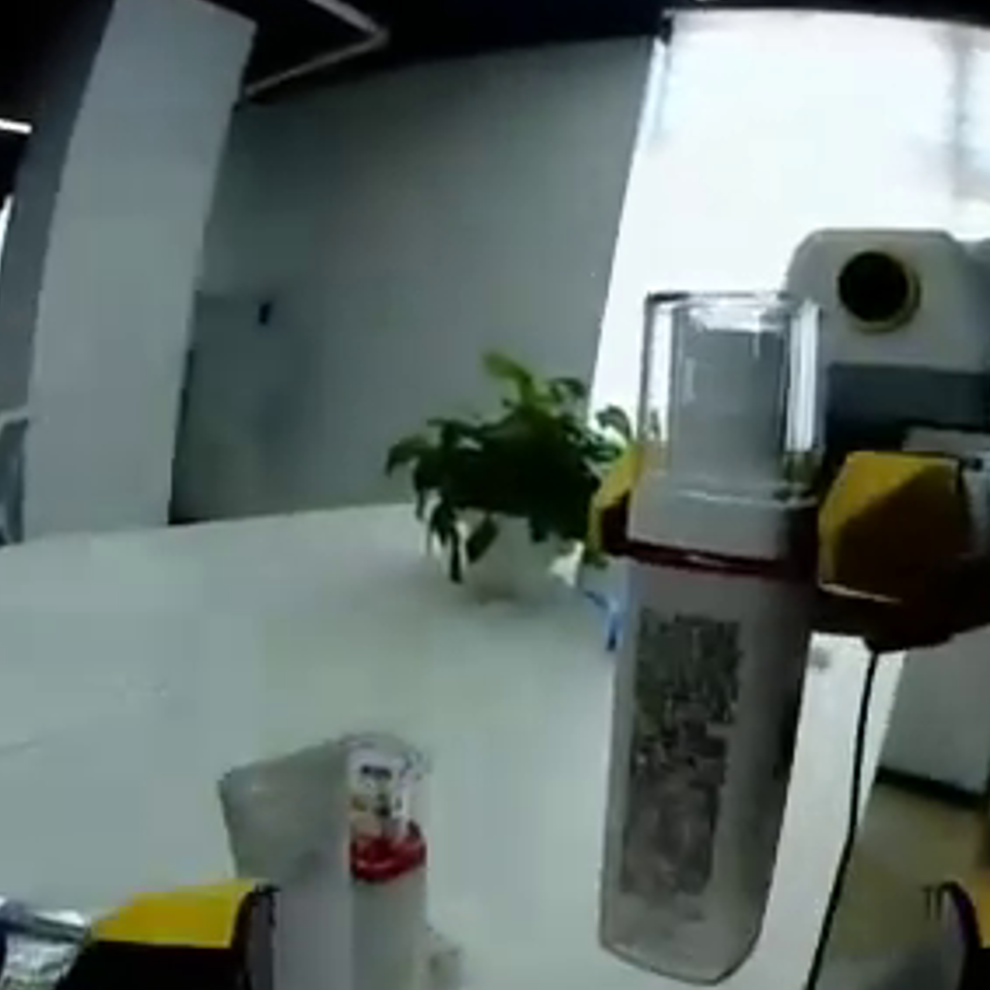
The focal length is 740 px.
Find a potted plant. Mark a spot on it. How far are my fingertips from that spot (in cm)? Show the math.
Where the fingertips would meet: at (595, 842), depth: about 12.4 cm
Potted plant: at (505, 484), depth: about 105.6 cm
Ahead = object depth - fingertip depth = 105.6 - 12.4 = 93.2 cm
Right of the fingertips: about -14.7 cm
Down from the fingertips: about -15.4 cm
Distance = sqrt(ahead^2 + right^2 + down^2) = sqrt(93.2^2 + (-14.7)^2 + (-15.4)^2) = 95.6 cm
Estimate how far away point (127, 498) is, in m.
2.62
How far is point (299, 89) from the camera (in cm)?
312.0
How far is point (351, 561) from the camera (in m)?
1.17
